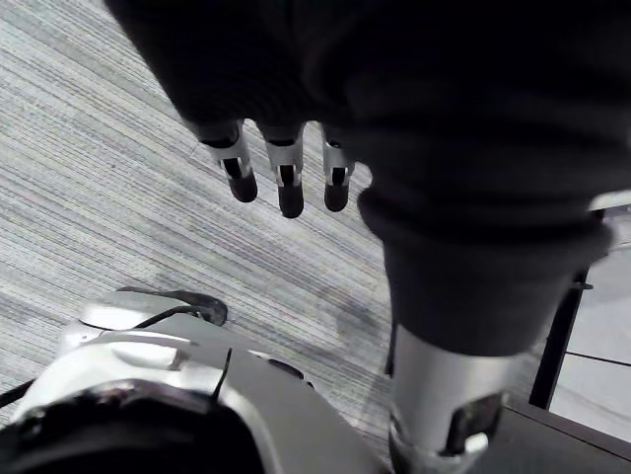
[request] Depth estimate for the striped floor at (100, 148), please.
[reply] The camera is 51.8 cm from the striped floor at (100, 148).
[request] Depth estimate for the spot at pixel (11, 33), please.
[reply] The camera is 47.9 cm from the spot at pixel (11, 33).
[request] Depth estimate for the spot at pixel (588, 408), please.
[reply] The camera is 67.8 cm from the spot at pixel (588, 408).
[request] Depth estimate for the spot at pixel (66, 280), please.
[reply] The camera is 50.0 cm from the spot at pixel (66, 280).
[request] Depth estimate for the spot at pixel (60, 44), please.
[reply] The camera is 50.1 cm from the spot at pixel (60, 44).
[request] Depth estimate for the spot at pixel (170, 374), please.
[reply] The camera is 16.2 cm from the spot at pixel (170, 374).
